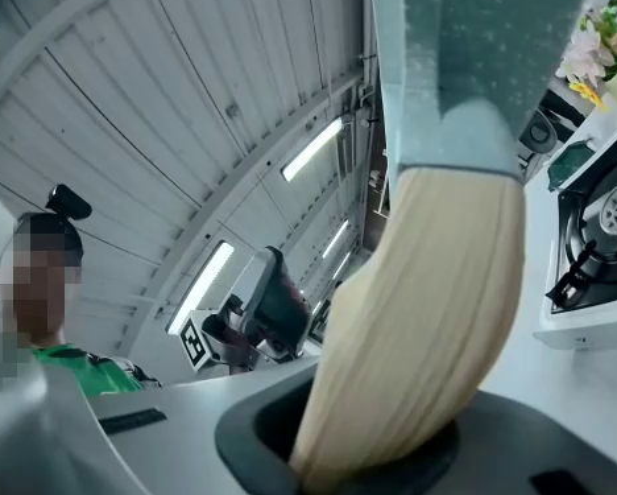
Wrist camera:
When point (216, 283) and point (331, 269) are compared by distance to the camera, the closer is point (216, 283).
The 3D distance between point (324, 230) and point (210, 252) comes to 2.52 m.
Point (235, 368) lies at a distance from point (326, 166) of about 3.96 m.
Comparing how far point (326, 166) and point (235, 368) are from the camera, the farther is point (326, 166).
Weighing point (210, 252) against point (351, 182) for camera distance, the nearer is point (210, 252).
